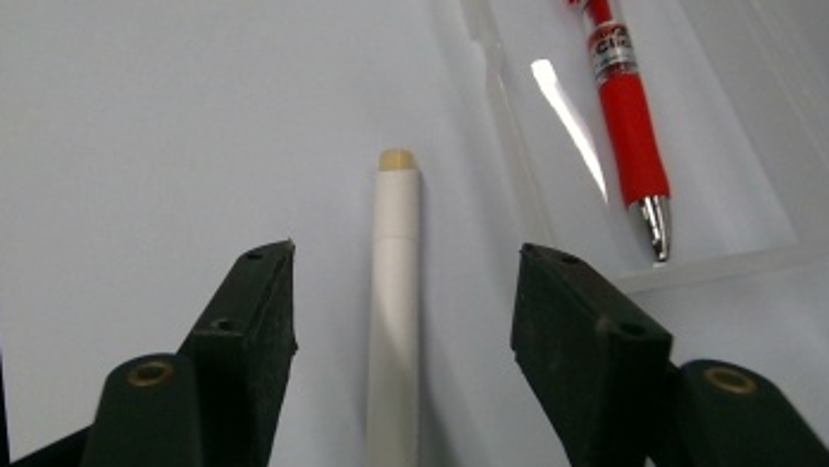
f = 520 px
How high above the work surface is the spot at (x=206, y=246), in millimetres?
Its height is 0 mm.
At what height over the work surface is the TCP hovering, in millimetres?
I'd estimate 33 mm.
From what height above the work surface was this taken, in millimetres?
It's 141 mm up.
